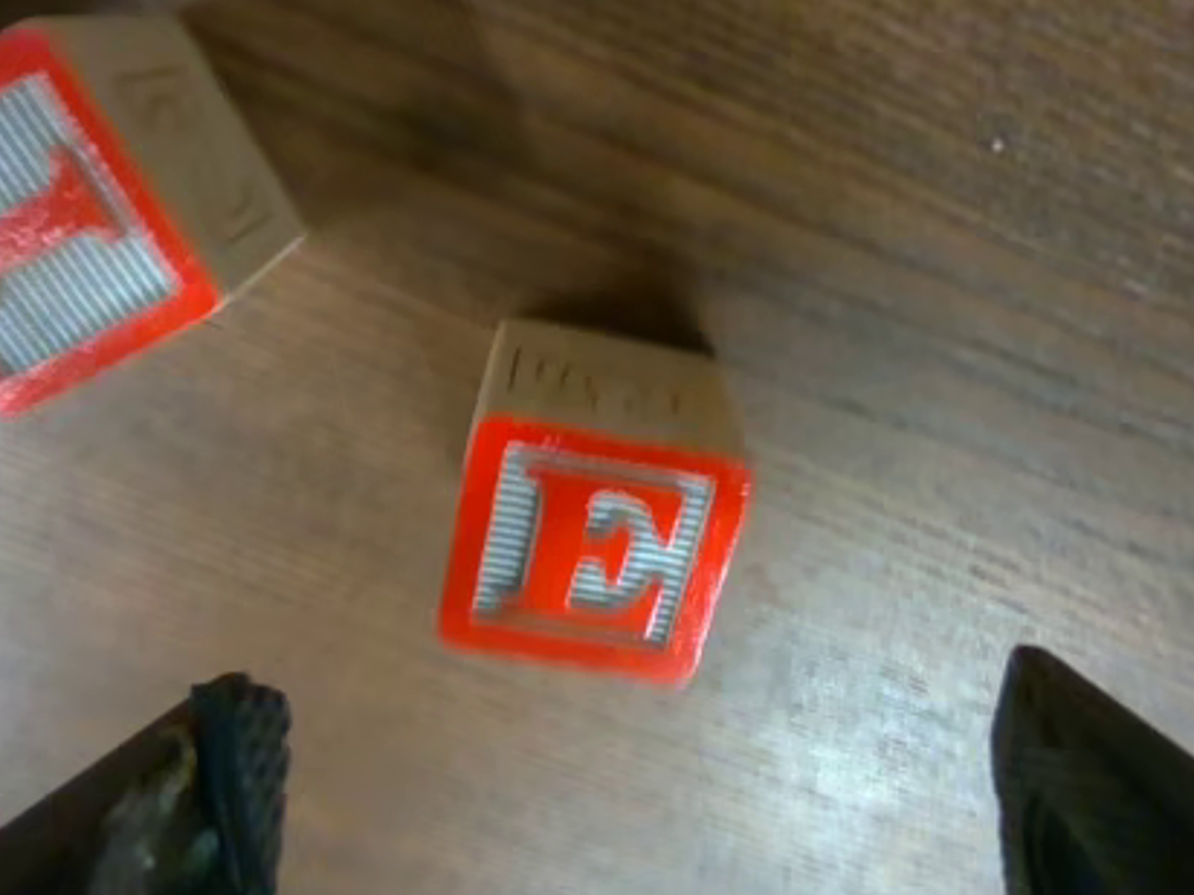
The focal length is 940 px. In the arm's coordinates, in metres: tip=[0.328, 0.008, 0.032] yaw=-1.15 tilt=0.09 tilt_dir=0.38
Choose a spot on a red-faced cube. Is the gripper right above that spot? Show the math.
Red-faced cube: at (601, 508)
Where the gripper would land: (599, 629)
Gap right in the image ≈ 0.001 m
Gap up in the image ≈ 0.016 m
Image right, in the arm's axes = (cos(yaw), sin(yaw)) = (cos(-1.15), sin(-1.15)) = (0.408, -0.913)
Image up, in the arm's axes = (-sin(yaw), cos(yaw)) = (0.913, 0.408)
Move = gap right × image right + gap up × image up = 0.001 × (0.408, -0.913) + 0.016 × (0.913, 0.408) = (0.015, 0.006) m
New position = tip + move = (0.328, 0.008) + (0.015, 0.006) = (0.343, 0.014) m
Distance to move = √(0.015² + 0.006²) = 0.016 m
Lined up (within 0.02 m)? 0.016 < 0.02, so yes
